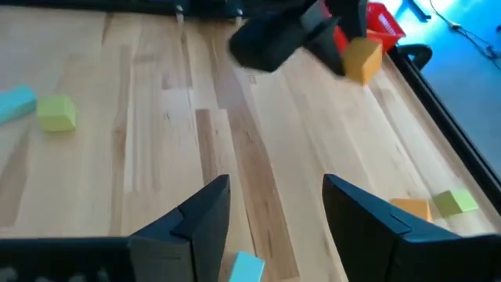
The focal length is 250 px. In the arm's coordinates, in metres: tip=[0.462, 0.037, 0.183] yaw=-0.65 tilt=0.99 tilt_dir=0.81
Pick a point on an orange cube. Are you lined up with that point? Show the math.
Orange cube: pixel (363, 60)
Spot straight below the gripper: (237, 262)
Error right in the picture: about 0.087 m
Error up in the picture: about 0.135 m
Picture right, in the arm's axes = (cos(yaw), sin(yaw)) = (cos(-0.65), sin(-0.65)) = (0.796, -0.605)
Picture up, in the arm's axes = (-sin(yaw), cos(yaw)) = (0.605, 0.796)
Move = error right * picture right + error up * picture up = 0.087 * (0.796, -0.605) + 0.135 * (0.605, 0.796) = (0.151, 0.055) m
Goal = tip + move = (0.462, 0.037) + (0.151, 0.055) = (0.613, 0.092) m
Distance to move = sqrt(0.151^2 + 0.055^2) = 0.161 m
Lined up (within 0.02 m)? 0.161 >= 0.02, so no
